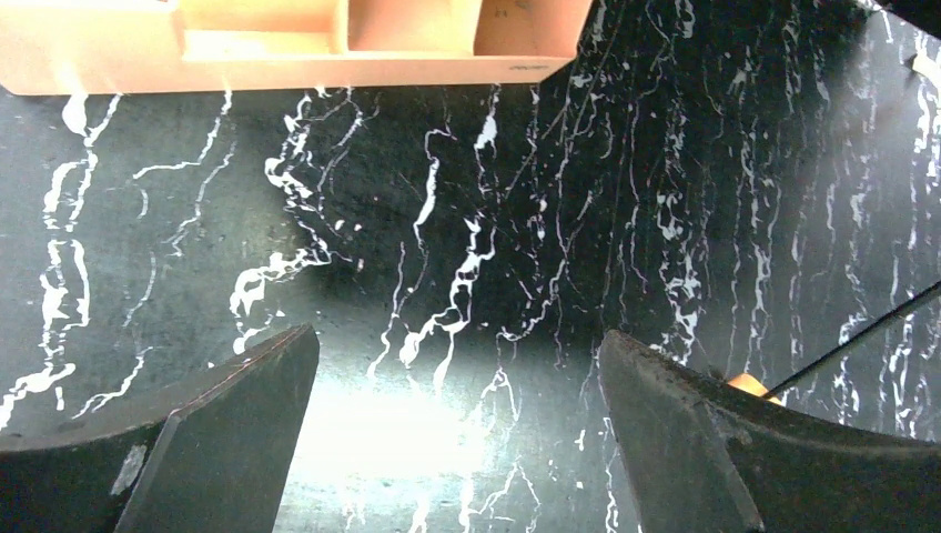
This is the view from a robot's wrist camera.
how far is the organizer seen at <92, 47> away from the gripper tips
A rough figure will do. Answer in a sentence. Distance is 8 inches.
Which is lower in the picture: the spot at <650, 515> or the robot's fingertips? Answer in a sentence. The spot at <650, 515> is lower in the picture.
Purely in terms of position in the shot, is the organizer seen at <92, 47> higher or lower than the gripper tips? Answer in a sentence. The organizer seen at <92, 47> is higher in the shot.
